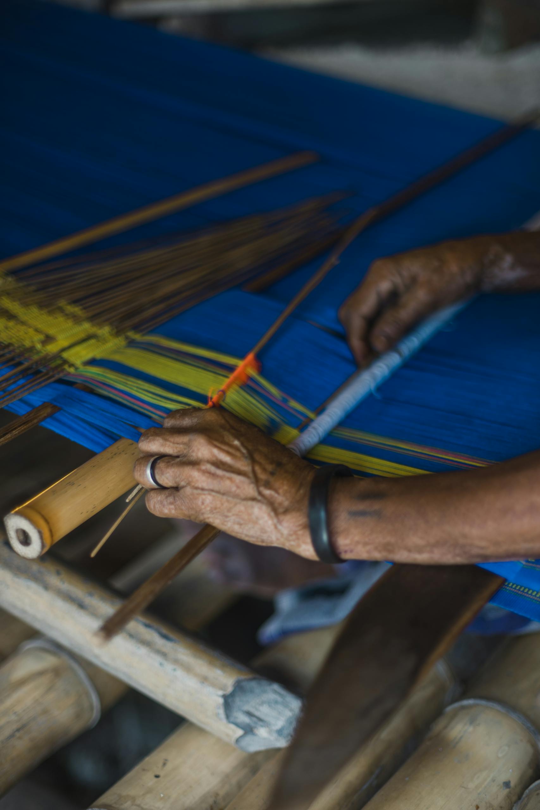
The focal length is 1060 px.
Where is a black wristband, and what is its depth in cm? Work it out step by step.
Pixel: (322, 510)
Opposite edges: (321, 561), (326, 464)
Size in the image = sqrt((326 - 321)**2 + (561 - 464)**2) = 97 px
Real size ~ 6.3 cm
Distance = focal length * real size / size in the image = 1060 * 6.3 / 97 = 68.8 cm
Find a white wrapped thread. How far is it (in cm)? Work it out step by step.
Pixel: (371, 380)
Opposite edges: (291, 450), (468, 302)
Size in the image = sqrt((468 - 291)**2 + (450 - 302)**2) = 231 px
Real size ~ 18.4 cm
Distance = focal length * real size / size in the image = 1060 * 18.4 / 231 = 84.4 cm
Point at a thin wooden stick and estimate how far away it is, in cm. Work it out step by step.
Pixel: (158, 582)
Opposite edges: (101, 636), (213, 527)
Size in the image = sqrt((213 - 101)**2 + (636 - 527)**2) = 156 px
Real size ~ 9.3 cm
Distance = focal length * real size / size in the image = 1060 * 9.3 / 156 = 63.2 cm
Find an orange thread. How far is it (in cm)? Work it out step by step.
Pixel: (236, 378)
Opposite edges: (208, 407), (256, 357)
Size in the image = sqrt((256 - 208)**2 + (407 - 357)**2) = 69 px
Real size ~ 5.4 cm
Distance = focal length * real size / size in the image = 1060 * 5.4 / 69 = 83.0 cm
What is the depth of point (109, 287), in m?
0.943
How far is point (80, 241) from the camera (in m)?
1.026
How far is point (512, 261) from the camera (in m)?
0.982
